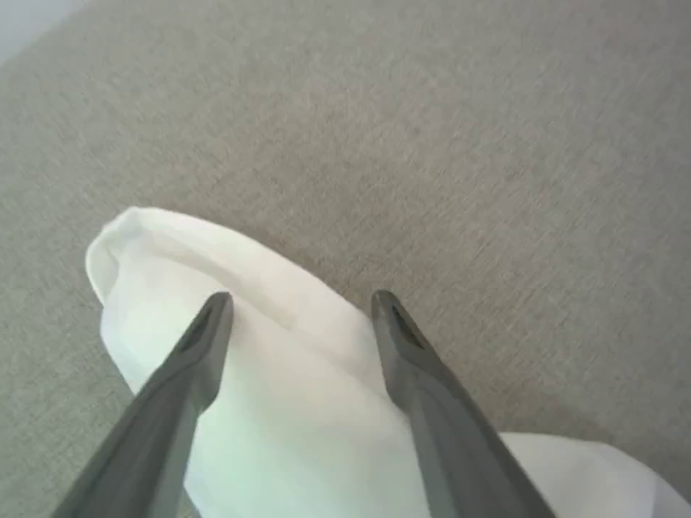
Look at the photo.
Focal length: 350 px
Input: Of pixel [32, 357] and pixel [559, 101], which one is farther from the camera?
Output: pixel [559, 101]
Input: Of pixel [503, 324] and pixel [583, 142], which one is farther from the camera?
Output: pixel [583, 142]
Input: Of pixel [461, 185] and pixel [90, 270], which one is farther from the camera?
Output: pixel [461, 185]
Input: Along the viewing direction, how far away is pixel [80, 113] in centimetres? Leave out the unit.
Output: 18.3
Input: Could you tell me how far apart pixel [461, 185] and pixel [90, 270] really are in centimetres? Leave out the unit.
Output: 17.2
